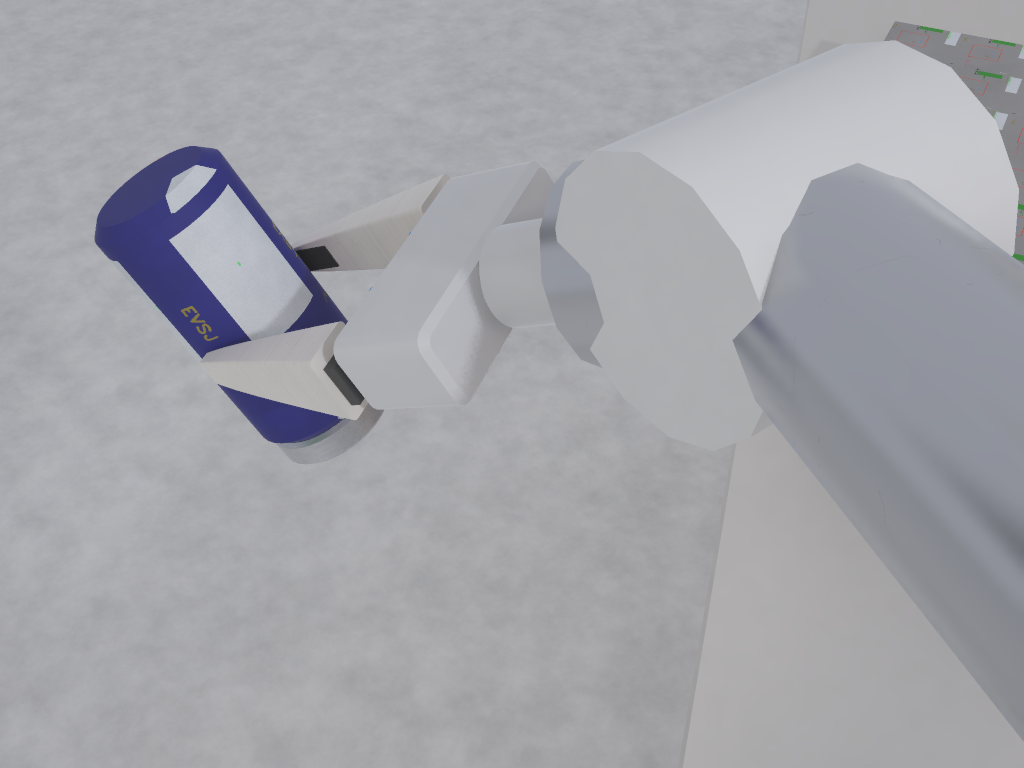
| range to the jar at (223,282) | 0.52 m |
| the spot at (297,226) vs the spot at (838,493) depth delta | 2.08 m |
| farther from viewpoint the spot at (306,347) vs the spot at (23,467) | The spot at (23,467) |
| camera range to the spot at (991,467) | 0.25 m |
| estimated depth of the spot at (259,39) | 2.97 m |
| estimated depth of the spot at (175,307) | 0.53 m |
